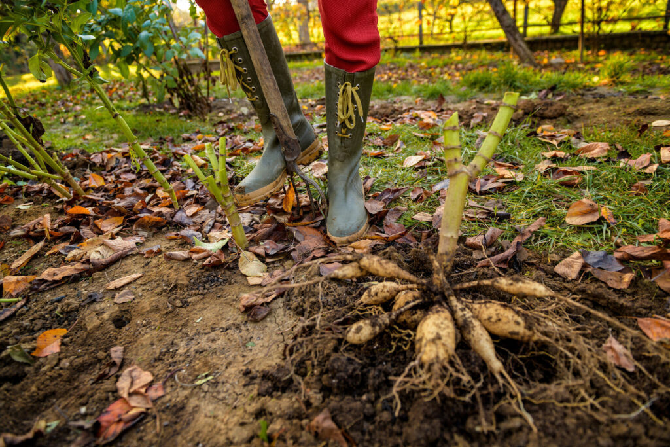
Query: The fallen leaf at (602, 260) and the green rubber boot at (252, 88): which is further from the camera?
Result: the green rubber boot
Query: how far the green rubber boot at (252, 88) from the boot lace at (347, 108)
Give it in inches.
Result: ~8.4in
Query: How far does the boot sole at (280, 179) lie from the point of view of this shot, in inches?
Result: ~34.0in
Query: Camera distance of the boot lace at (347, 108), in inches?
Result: ~29.3in
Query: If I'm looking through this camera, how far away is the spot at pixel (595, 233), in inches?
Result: ~28.1in
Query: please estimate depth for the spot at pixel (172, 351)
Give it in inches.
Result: ~22.8in
